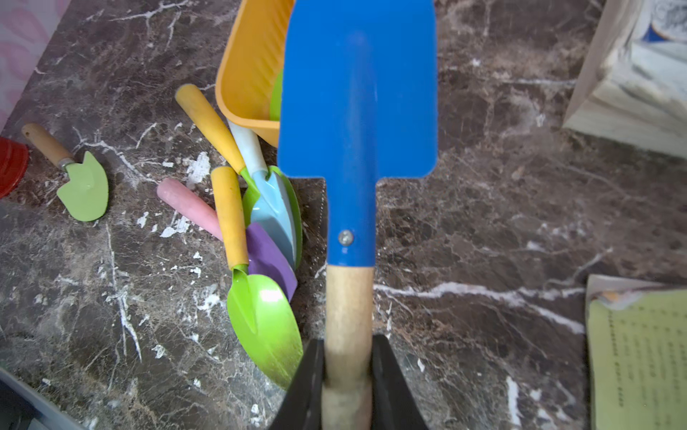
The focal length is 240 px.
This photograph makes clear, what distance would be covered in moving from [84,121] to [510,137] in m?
0.574

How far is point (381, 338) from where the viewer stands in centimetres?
8.9

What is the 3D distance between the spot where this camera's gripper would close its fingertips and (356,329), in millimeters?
23

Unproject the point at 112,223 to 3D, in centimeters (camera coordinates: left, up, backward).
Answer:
(28.8, -1.0, -30.4)

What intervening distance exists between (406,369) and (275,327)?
0.350 ft

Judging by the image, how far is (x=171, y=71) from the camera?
0.347 m

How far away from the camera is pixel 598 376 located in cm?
15.4

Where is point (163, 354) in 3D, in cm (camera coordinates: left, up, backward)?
(17.8, -13.0, -24.2)

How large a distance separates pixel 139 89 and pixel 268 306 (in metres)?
0.376

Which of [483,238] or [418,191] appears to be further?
[418,191]

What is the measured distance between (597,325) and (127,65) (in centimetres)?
62.5

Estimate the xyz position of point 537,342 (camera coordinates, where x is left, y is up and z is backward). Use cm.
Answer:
(-13.9, -8.3, -16.9)

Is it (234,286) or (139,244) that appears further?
(139,244)

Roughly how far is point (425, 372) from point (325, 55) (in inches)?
8.00

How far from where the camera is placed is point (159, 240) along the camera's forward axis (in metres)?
0.278

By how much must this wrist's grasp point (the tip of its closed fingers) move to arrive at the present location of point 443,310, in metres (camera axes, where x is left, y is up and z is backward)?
(-0.080, -0.018, -0.094)

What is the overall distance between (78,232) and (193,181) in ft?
0.598

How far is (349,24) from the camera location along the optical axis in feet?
0.319

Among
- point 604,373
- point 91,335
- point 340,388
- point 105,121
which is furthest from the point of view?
point 105,121

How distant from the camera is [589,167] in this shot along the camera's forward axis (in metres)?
0.186

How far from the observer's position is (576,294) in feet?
0.558

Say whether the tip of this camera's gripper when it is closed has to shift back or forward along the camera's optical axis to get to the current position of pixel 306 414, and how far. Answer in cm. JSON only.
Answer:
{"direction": "back", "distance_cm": 3.0}

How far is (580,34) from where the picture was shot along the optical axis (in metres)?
0.211

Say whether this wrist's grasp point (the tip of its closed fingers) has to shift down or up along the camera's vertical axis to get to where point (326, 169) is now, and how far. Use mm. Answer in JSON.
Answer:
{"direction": "up", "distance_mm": 67}

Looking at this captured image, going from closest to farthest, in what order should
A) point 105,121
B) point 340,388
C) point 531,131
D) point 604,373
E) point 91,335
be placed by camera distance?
point 340,388, point 604,373, point 531,131, point 91,335, point 105,121

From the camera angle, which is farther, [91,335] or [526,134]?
[91,335]

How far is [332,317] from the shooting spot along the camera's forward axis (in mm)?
81
